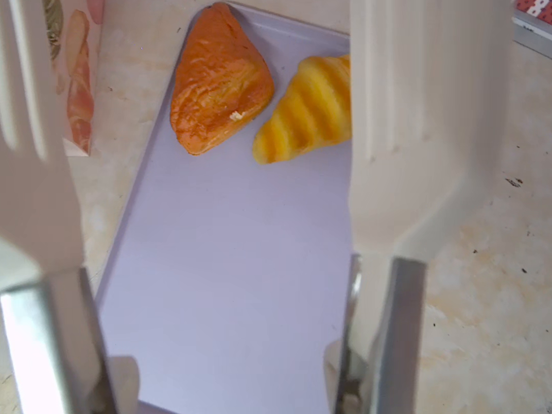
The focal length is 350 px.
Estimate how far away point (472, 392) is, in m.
0.31
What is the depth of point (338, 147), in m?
0.34
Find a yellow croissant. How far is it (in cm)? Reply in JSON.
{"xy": [309, 122], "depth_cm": 30.9}
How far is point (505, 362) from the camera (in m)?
0.31
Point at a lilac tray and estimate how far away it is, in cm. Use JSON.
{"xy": [220, 298], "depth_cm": 31.8}
